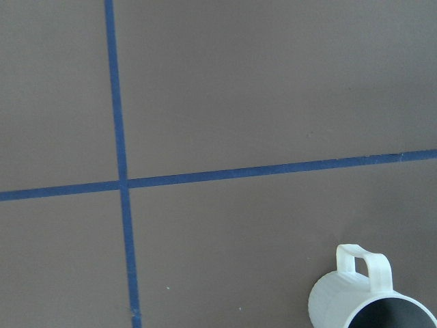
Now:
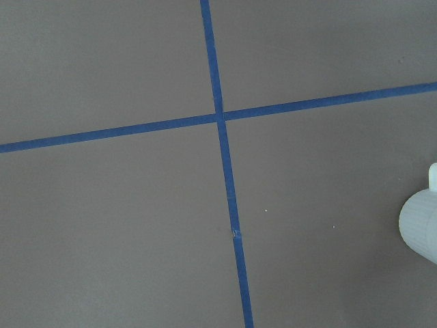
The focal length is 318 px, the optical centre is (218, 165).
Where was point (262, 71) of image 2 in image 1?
[170, 139]
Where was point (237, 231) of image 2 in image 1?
[136, 310]
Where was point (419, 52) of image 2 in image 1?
[328, 128]
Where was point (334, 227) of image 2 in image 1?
[240, 308]
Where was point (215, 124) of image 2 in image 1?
[118, 191]
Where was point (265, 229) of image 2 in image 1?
[165, 308]
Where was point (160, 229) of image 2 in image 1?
[50, 305]
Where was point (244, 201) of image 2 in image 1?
[143, 277]
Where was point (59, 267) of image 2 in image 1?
out of view
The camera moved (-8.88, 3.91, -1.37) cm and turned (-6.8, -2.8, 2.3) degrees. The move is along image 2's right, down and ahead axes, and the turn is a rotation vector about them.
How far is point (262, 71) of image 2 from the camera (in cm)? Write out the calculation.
Same point in image 1: (170, 139)
Lens distortion: small
With the camera's turn undone = (170, 139) rotated by (6.8, 2.8, -2.3) degrees = (183, 102)
Shift in x = 183 - 262 = -79 px
Pixels from centre = 183 - 218 = -35 px
Depth = (focal length × move right - pixels from centre × move ahead) / shift = (318 × (-8.88) - (-35) × (-1.37)) / (-79) = (-2823.84 - 47.95) / (-79) = -2871.79 / (-79) = 36.4 cm
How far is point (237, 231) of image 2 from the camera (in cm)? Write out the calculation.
Same point in image 1: (136, 310)
Lens distortion: small
With the camera's turn undone = (136, 310) rotated by (6.8, 2.8, -2.3) degrees = (160, 268)
Shift in x = 160 - 237 = -77 px
Pixels from centre = 160 - 218 = -58 px
Depth = (focal length × move right - pixels from centre × move ahead) / shift = (318 × (-8.88) - (-58) × (-1.37)) / (-77) = (-2823.84 - 79.46) / (-77) = -2903.3 / (-77) = 37.7 cm
